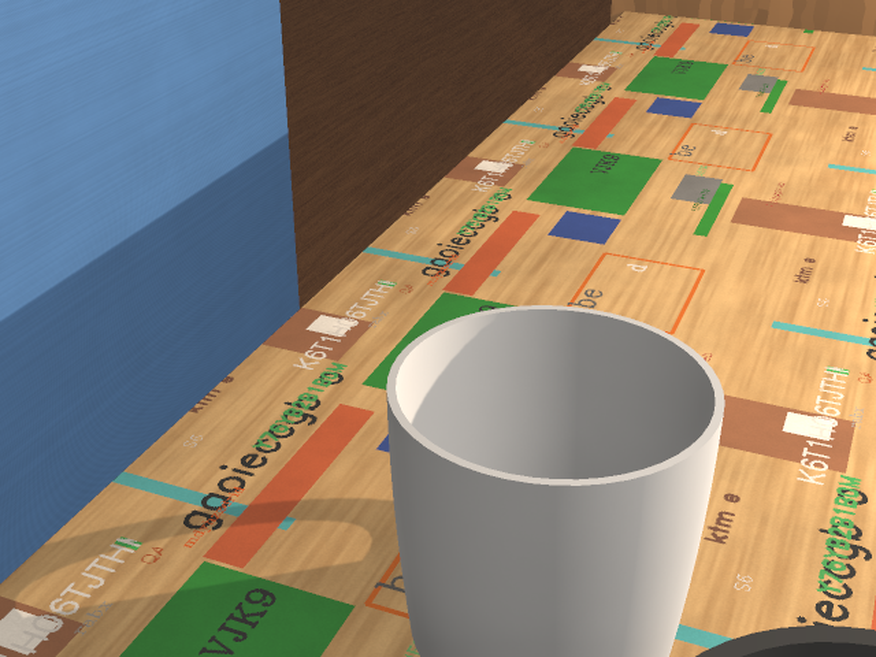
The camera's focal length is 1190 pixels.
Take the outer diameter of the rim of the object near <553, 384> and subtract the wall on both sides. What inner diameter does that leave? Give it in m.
0.09
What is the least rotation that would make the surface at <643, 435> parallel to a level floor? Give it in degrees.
87
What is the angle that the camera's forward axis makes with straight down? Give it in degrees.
61
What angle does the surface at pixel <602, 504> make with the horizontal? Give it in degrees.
89
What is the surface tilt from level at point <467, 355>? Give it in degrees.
89
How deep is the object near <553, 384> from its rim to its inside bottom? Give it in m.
0.08
